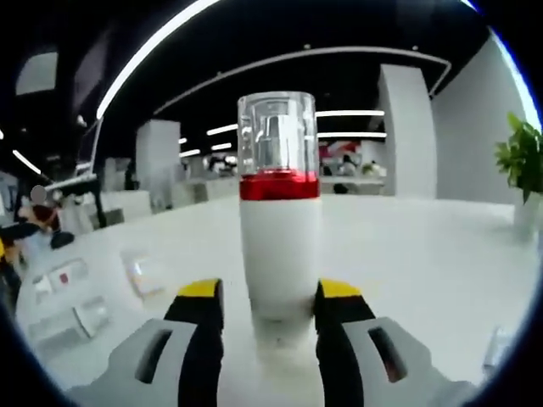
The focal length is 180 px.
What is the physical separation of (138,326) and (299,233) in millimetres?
175

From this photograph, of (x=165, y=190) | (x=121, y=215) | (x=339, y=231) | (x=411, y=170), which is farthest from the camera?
(x=165, y=190)

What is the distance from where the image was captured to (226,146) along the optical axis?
4343 mm

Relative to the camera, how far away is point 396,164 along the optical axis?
6.895 feet

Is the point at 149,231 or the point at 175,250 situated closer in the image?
the point at 175,250

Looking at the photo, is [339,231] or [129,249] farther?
[339,231]

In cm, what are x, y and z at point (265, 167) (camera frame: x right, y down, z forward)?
(-0.2, -1.6, 8.0)

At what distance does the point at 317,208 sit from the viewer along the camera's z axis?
8.7 centimetres

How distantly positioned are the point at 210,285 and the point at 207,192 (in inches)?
125.21

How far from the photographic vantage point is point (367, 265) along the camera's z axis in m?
0.23

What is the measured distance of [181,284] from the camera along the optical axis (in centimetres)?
19.4

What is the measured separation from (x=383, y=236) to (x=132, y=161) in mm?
4986

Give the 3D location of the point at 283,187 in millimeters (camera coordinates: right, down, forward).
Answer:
(6, -6, 79)

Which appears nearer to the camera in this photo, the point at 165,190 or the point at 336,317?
the point at 336,317

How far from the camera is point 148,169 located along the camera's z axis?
11.068 ft

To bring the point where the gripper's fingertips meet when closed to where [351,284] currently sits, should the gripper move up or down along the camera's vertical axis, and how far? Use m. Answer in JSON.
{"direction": "down", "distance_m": 0.046}

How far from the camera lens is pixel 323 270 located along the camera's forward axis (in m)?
0.23

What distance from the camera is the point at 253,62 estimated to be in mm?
2198

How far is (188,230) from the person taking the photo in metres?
0.44

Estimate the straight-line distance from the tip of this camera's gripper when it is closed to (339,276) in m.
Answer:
0.12

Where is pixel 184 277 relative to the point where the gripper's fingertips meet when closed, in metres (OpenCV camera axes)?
(-0.128, 0.048, 0.084)

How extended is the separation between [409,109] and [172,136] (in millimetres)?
4817

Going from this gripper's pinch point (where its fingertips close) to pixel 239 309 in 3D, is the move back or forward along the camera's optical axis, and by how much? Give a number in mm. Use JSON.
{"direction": "forward", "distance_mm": 30}

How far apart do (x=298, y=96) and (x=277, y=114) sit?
0.052 feet

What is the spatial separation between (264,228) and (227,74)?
326.4 cm

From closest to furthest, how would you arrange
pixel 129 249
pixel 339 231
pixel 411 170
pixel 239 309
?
pixel 239 309 → pixel 129 249 → pixel 339 231 → pixel 411 170

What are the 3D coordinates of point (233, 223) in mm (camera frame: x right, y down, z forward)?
(-103, 60, 510)
